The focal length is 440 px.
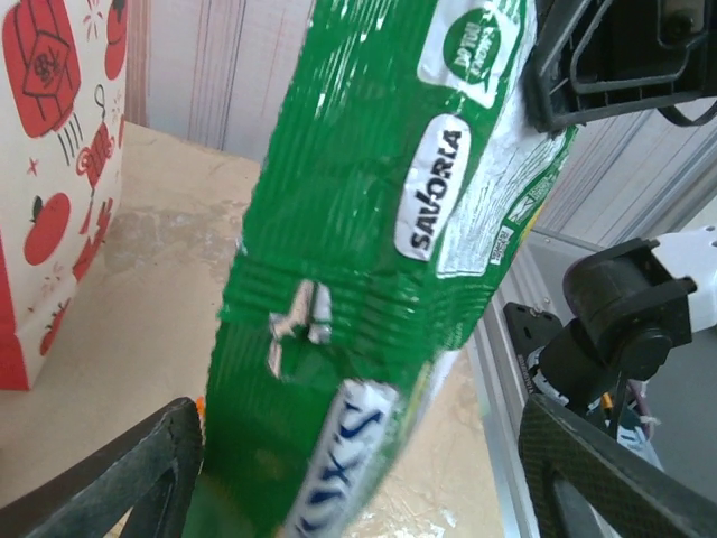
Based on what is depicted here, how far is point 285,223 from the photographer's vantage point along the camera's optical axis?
80 mm

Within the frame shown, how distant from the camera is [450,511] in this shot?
0.297 m

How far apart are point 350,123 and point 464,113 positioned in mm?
20

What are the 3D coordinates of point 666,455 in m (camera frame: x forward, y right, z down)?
(0.405, 0.293, 0.178)

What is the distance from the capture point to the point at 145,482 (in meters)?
0.071

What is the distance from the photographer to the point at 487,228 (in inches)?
4.14

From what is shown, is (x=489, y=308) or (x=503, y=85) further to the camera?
(x=489, y=308)

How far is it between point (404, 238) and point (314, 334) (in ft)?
0.079

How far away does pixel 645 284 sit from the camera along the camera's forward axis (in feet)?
1.047

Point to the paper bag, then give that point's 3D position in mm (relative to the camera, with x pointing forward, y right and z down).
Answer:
[50,191], at (217, -153, -38)

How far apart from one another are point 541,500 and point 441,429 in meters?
0.275

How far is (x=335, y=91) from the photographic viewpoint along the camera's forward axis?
0.252ft

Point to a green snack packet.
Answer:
(381, 247)

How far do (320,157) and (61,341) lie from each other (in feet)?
0.979

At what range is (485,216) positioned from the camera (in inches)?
4.01

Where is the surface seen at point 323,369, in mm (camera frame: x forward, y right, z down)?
(81, -6, 19)

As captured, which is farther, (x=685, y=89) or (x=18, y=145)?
(x=18, y=145)

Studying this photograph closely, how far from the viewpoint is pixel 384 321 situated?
80 millimetres

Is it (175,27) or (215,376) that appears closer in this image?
(215,376)
